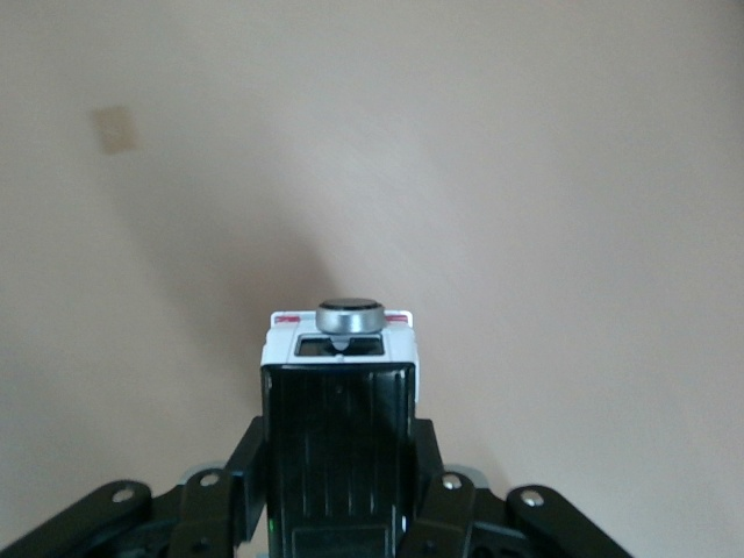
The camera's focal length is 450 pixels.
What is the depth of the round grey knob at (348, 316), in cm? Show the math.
True size ≈ 2.1 cm
Edges: (316, 316), (384, 316)
Apparent size = 384 - 316 = 68 px
Distance from the camera = focal length · true size / apparent size = 450 · 2.1 / 68 = 13.9 cm
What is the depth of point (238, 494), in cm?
12.0
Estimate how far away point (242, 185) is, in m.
0.308
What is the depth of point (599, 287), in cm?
34.2
